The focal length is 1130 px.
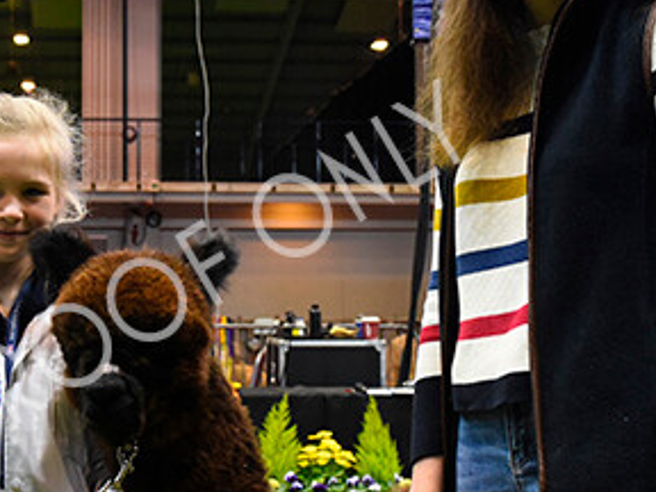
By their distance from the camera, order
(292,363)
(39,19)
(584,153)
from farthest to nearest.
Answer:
(39,19)
(292,363)
(584,153)

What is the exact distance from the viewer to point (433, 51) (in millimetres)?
1554

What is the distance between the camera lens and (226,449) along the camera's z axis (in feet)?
5.65

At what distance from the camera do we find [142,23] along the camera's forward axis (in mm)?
17132

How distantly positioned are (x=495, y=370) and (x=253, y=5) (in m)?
18.9

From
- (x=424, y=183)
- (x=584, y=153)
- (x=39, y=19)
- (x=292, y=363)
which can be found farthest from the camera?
(x=39, y=19)

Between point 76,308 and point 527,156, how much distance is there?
2.12ft

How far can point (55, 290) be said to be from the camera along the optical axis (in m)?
1.69

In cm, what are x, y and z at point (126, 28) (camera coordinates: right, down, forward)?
(-307, -330, 1706)

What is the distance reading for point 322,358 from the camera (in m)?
7.43

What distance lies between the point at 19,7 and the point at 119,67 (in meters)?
3.88

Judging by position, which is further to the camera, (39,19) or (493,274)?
(39,19)

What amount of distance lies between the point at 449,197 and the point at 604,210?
0.33 m

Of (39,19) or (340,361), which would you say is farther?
(39,19)

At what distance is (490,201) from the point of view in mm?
1401

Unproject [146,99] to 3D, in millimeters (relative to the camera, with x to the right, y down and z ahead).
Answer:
(-2785, -2251, 17240)

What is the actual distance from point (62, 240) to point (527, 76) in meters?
0.70

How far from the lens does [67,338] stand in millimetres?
1568

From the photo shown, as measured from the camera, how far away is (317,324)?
890cm

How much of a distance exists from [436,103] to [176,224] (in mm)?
16243

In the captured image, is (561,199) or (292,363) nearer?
(561,199)

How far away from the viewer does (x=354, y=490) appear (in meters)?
4.78

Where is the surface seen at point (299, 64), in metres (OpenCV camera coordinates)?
(-0.61, -3.65, 23.05)
